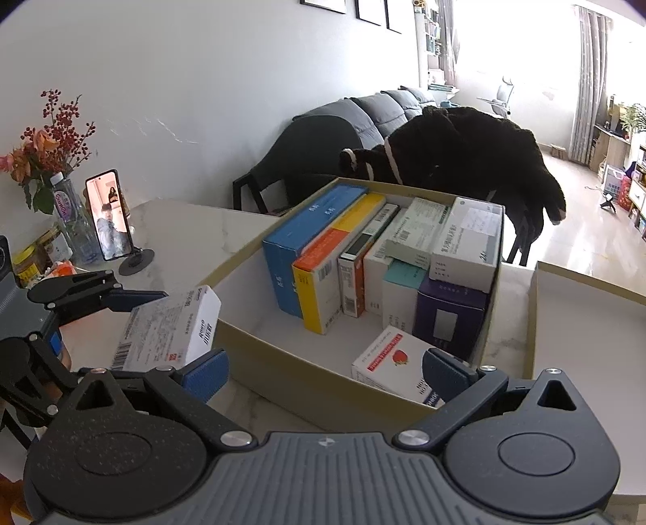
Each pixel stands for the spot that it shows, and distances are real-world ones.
the spot at (374,246) to the spot at (393,347) dist: 12.8 centimeters
more remote of the spot at (374,246) and the spot at (393,347): The spot at (374,246)
the spot at (552,372) camera range: 7.2 centimeters
shallower of the spot at (229,230) and the spot at (221,194): The spot at (229,230)
the spot at (152,145) depth estimate: 75.8 centimeters
the spot at (288,37) observed depth: 108.7 centimeters
